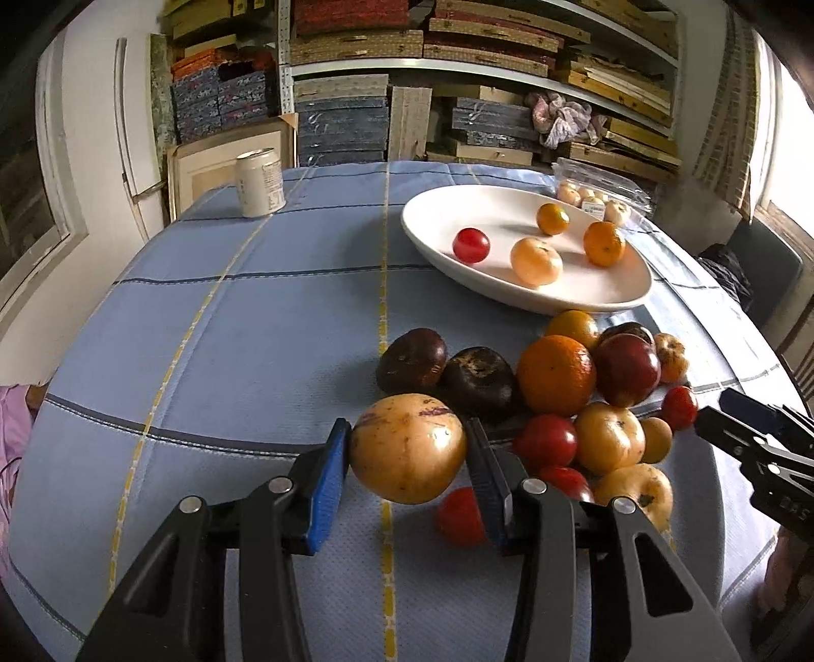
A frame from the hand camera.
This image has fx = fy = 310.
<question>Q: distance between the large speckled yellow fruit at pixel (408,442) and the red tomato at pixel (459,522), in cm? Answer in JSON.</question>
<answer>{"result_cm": 4.5}</answer>
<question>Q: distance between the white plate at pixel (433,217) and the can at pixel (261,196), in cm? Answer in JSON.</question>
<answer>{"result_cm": 22.8}</answer>
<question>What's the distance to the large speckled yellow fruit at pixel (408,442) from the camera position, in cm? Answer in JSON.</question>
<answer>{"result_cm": 10.1}</answer>
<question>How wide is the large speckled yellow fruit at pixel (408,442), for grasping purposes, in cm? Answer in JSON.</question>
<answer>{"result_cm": 4.0}</answer>
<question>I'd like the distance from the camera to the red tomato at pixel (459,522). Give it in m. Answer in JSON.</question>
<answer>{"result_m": 0.110}</answer>
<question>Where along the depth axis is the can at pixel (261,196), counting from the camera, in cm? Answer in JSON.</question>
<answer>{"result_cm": 34.1}</answer>
